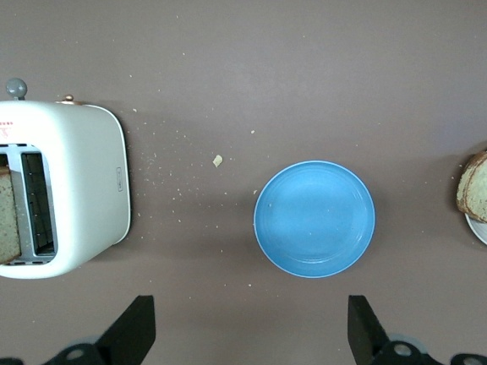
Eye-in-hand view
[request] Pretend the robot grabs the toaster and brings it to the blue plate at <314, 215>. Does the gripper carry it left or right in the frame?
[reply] Right.
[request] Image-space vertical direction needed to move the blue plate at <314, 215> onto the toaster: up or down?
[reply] Up.
